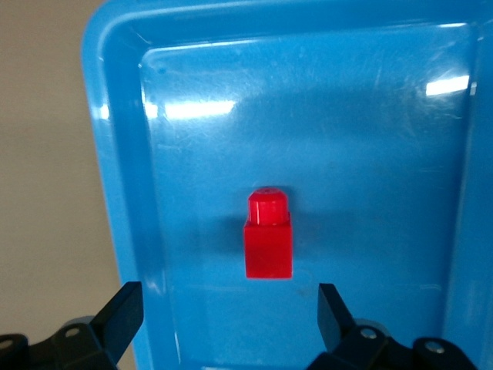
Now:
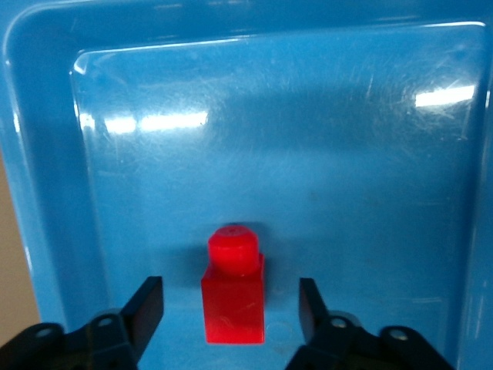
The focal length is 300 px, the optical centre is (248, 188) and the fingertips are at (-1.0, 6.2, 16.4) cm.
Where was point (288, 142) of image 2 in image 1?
[312, 121]
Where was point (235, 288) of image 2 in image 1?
[269, 234]
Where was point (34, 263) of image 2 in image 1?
[115, 226]
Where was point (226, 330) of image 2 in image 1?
[262, 267]
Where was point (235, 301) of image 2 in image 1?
[270, 244]
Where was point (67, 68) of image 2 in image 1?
[138, 62]
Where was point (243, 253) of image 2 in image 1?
[276, 207]
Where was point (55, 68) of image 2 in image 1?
[130, 63]
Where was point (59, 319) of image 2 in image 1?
[132, 274]
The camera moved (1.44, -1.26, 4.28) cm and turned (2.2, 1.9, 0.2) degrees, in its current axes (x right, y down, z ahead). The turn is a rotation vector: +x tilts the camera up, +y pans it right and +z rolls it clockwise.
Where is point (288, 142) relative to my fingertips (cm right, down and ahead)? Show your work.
Same point in image 1: (312, 121)
Lens distortion: small
Without the rotation = (312, 121) rotated by (-2.2, -1.9, -0.2) degrees = (301, 133)
Parallax in x = 301 - 288 = 13 px
Pixels from centre = 301 - 248 = 53 px
Depth = (focal length * move right - pixels from centre * move ahead) / parallax = (300 * 1.44 - 53 * 4.28) / 13 = (432 - 226.84) / 13 = 205.16 / 13 = 15.8 cm
Right of the camera = (x - centre x) * depth / focal length = (288 - 248) * 15.8 / 300 = 2.1 cm
Down from the camera = (y - centre y) * depth / focal length = (142 - 188) * 15.8 / 300 = -2.4 cm
Offset = (right, down, depth) - fingertips = (2.1, -2.4, 15.8) - (-1.0, 6.2, 16.4) = (3.1, -8.6, -0.6) cm
Between the fingers? no
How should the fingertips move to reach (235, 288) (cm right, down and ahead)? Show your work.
Same point in image 1: (269, 234)
Lens distortion: small
Without the rotation = (269, 234) rotated by (-2.2, -1.9, -0.2) degrees = (259, 246)
Parallax in y = 246 - 288 = -42 px
Pixels from centre = 246 - 188 = 58 px
Depth = (focal length * move down - pixels from centre * move ahead) / parallax = (300 * (-1.26) - 58 * 4.28) / (-42) = (-378 - 248.24) / (-42) = -626.24 / (-42) = 14.9 cm
Right of the camera = (x - centre x) * depth / focal length = (235 - 248) * 14.9 / 300 = -0.6 cm
Down from the camera = (y - centre y) * depth / focal length = (288 - 188) * 14.9 / 300 = 5.0 cm
Offset = (right, down, depth) - fingertips = (-0.6, 5.0, 14.9) - (-1.0, 6.2, 16.4) = (0.4, -1.2, -1.5) cm
Between the fingers? maybe
